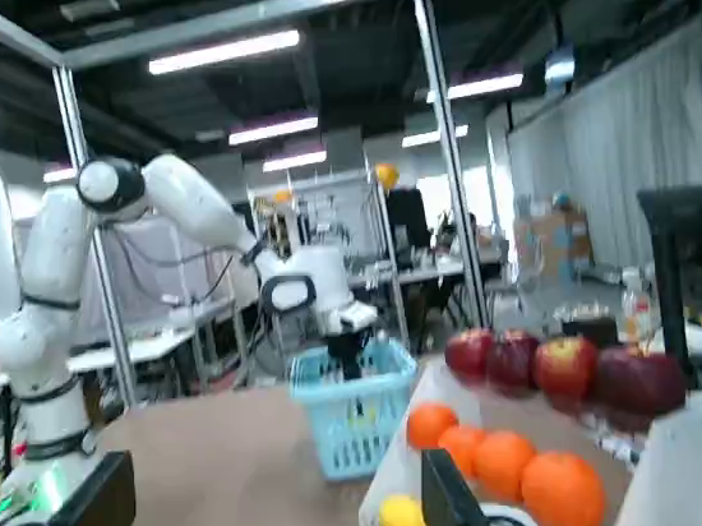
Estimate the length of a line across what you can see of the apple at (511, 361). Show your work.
True size ≈ 8.2 cm
Opposite edges: (508, 394), (515, 329)
Size in pixels = √((515 − 508)² + (394 − 329)²) = 65 px
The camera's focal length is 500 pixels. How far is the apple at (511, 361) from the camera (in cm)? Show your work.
Depth = focal length × true size / size in pixels = 500 × 8.2 / 65 = 63.1 cm
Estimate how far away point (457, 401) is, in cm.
72.4
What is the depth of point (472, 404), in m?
0.721
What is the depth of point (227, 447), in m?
1.161
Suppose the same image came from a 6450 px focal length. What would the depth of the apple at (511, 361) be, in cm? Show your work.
Depth = focal length × true size / size in pixels = 6450 × 8.2 / 65 = 813.7 cm
